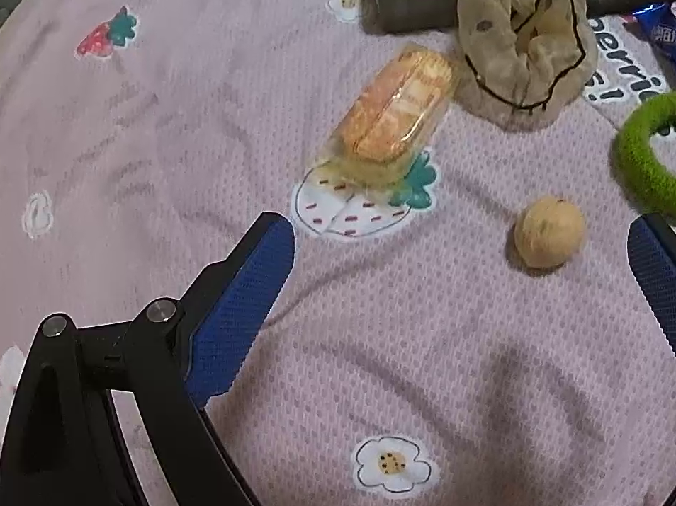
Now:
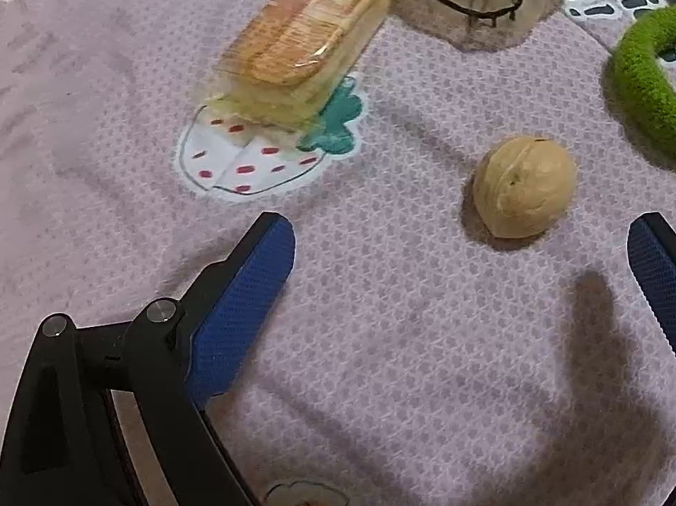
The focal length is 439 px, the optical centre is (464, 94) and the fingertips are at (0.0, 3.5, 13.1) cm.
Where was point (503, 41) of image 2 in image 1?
[537, 122]
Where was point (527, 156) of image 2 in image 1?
[552, 213]
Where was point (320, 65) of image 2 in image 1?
[407, 147]
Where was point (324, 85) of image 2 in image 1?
[409, 159]
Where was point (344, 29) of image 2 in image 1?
[423, 119]
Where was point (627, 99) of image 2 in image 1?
[626, 168]
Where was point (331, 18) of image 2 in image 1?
[413, 110]
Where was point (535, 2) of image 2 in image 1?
[562, 94]
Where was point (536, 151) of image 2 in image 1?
[557, 209]
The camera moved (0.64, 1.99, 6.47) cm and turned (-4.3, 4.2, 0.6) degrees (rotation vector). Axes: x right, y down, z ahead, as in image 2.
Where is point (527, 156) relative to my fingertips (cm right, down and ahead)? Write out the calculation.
In image 1: (552, 213)
Lens distortion: too large to triangulate
Depth ~ 13.5 cm
Right of the camera = (x - centre x) * depth / focal length = (527 - 464) * 13.5 / 439 = 1.9 cm
Down from the camera = (y - centre y) * depth / focal length = (156 - 94) * 13.5 / 439 = 1.9 cm
Offset = (right, down, depth) - fingertips = (1.9, 1.9, 13.5) - (0.0, 3.5, 13.1) = (1.9, -1.6, 0.4) cm
Between the fingers? maybe
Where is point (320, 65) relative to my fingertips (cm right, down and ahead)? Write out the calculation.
In image 1: (407, 147)
Lens distortion: too large to triangulate
Depth ~ 14.4 cm
Right of the camera ~ -4.9 cm
Down from the camera ~ -1.0 cm
Offset = (right, down, depth) - fingertips = (-4.9, -1.0, 14.4) - (0.0, 3.5, 13.1) = (-4.9, -4.5, 1.3) cm
Between the fingers? no
